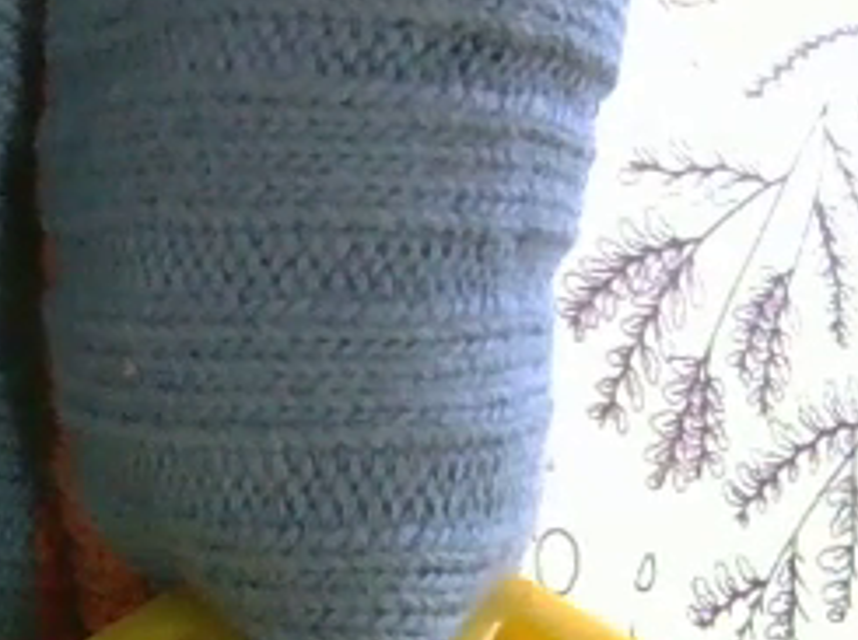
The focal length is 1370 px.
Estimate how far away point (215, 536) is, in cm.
7.7
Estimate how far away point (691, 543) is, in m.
0.144
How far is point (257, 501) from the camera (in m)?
0.075
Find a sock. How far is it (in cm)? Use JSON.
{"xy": [344, 12], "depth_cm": 7.6}
